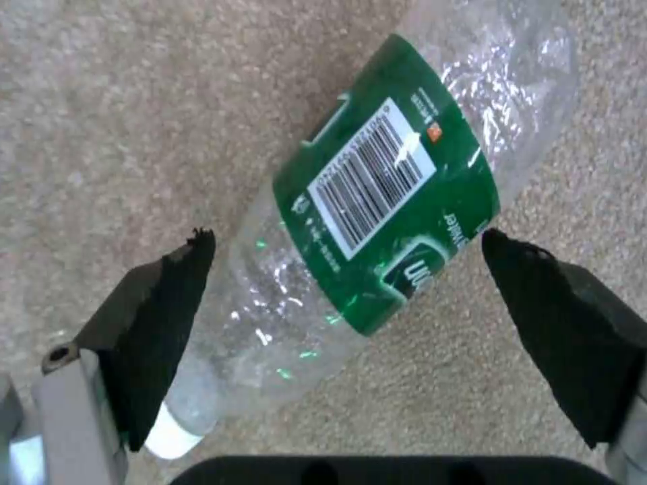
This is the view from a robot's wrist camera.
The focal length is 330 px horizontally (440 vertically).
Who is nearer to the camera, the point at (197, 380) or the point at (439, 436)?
The point at (197, 380)
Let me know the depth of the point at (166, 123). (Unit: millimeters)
Approximately 139 millimeters
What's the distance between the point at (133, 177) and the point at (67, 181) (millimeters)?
Approximately 28 millimeters
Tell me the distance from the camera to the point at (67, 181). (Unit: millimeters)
Approximately 140 millimeters
